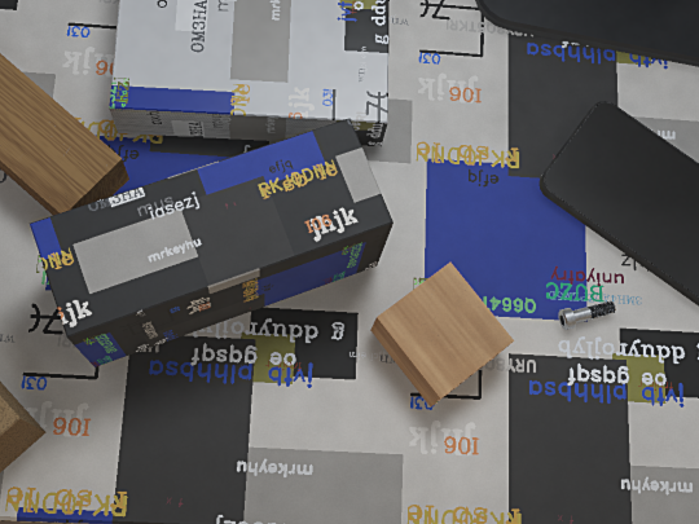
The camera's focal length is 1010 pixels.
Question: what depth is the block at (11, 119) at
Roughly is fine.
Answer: Around 23 in.

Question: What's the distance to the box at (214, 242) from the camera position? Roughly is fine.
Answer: Around 20 in.

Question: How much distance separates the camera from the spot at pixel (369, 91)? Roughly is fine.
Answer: Around 23 in.

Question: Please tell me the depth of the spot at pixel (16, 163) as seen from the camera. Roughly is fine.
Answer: Around 22 in.

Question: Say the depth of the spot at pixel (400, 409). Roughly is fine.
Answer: Around 23 in.

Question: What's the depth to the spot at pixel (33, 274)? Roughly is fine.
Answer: Around 23 in.

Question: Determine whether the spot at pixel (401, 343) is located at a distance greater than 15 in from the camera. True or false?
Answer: True.

